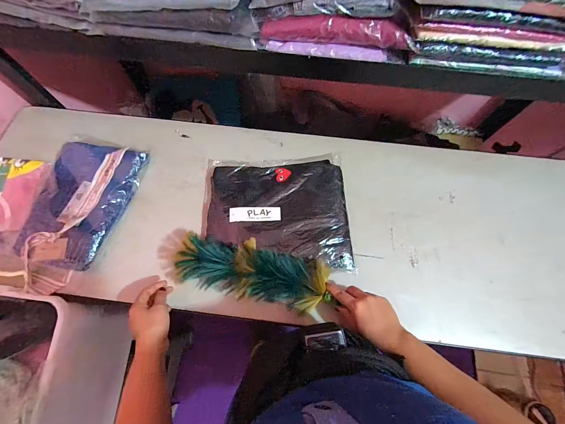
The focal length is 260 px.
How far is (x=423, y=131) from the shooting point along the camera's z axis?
1.032 m

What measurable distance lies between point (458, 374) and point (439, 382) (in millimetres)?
30

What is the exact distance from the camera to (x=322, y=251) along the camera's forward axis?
53.5 cm

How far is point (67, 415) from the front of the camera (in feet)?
1.778

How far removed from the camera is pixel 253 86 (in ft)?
3.436

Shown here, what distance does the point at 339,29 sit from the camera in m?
0.447

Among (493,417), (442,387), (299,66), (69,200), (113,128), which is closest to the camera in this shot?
(493,417)

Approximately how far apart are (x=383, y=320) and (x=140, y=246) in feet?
1.766

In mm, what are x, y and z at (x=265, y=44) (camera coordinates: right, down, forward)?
(-30, -305, 480)

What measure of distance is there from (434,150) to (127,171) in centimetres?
70.5

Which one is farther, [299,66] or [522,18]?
[299,66]

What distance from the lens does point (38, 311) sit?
20.44 inches

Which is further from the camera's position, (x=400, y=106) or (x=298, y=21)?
(x=400, y=106)

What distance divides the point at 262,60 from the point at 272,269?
2.779 ft

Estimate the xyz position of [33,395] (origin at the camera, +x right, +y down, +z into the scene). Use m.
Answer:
(-0.412, 0.303, 0.435)

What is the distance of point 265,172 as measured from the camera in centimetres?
61.0

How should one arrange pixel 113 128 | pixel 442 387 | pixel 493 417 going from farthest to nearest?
1. pixel 113 128
2. pixel 442 387
3. pixel 493 417

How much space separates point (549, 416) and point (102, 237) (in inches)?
54.77

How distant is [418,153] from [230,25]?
1.584 feet

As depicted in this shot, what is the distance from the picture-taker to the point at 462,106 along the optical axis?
1.056 metres

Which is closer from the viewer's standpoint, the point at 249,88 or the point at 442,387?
the point at 442,387

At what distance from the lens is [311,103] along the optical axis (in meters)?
1.079

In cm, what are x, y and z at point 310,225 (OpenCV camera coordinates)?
(5.9, 2.9, 54.8)
